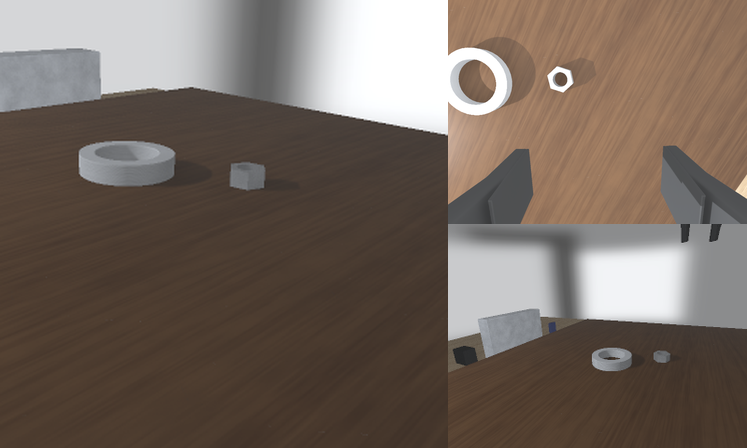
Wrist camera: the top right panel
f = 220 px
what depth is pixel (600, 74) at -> 39.2 centimeters
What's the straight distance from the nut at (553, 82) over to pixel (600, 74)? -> 8.3 centimeters
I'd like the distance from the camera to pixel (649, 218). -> 45.1 centimeters
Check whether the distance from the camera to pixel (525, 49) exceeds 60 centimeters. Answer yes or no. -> no
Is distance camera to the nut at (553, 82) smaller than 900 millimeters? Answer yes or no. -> yes
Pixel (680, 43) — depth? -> 38.3 centimeters
